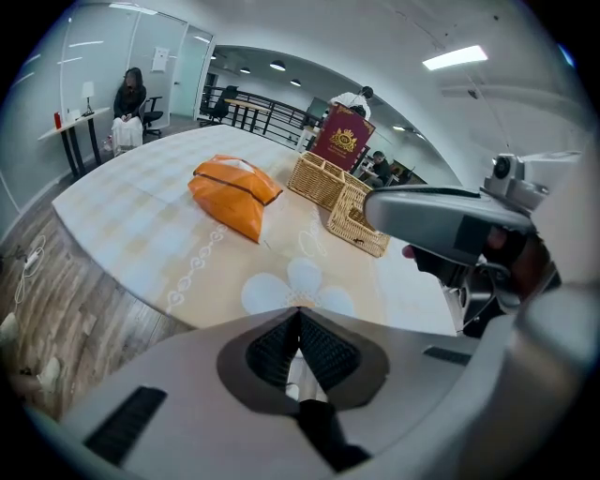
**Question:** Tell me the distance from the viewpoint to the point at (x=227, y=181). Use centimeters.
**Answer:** 17.4 cm

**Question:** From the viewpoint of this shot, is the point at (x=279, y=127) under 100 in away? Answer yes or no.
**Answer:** no

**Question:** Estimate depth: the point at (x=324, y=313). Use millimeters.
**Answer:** 96 mm

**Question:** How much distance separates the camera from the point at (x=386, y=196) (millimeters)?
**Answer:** 82 mm

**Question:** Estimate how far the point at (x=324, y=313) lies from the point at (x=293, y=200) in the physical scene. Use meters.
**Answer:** 0.287 m

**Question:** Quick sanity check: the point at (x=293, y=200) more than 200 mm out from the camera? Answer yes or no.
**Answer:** yes

